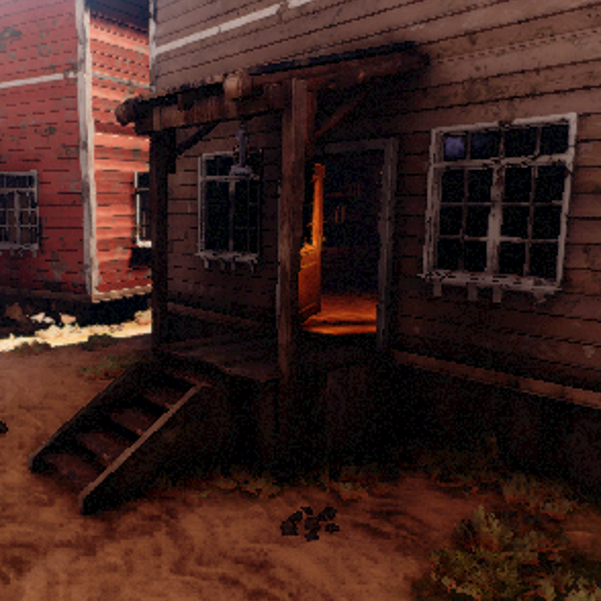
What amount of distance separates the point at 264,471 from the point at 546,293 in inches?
120

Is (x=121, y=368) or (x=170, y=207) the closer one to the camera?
(x=121, y=368)

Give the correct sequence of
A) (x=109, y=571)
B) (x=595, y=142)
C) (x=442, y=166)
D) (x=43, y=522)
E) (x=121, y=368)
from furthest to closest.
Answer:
(x=121, y=368) → (x=442, y=166) → (x=595, y=142) → (x=43, y=522) → (x=109, y=571)

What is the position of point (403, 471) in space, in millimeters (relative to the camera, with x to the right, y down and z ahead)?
(977, 1717, 6694)

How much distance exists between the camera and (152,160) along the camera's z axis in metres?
7.39

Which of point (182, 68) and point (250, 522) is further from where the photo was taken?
point (182, 68)

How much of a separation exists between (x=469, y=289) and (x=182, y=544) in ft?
12.2

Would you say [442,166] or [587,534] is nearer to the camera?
[587,534]

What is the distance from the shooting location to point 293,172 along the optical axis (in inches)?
230

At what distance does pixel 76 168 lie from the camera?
38.5 feet

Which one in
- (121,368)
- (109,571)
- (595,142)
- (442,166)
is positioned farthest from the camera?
(121,368)

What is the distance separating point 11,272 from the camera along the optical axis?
12.8 metres

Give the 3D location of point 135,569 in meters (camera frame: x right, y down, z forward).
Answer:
(-1.23, 1.98, 4.61)

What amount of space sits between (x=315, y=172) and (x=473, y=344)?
12.4 ft

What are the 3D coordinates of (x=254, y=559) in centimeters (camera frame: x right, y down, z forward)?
(-37, 197, 489)

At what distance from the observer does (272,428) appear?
6.24 meters

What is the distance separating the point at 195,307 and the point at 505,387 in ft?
16.7

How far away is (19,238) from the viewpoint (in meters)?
12.7

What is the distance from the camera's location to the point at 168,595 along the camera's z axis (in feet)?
14.1

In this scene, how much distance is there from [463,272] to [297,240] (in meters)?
1.89

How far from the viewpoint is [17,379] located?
8.63 meters

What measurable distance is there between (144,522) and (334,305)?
6.19 meters

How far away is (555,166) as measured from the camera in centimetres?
635
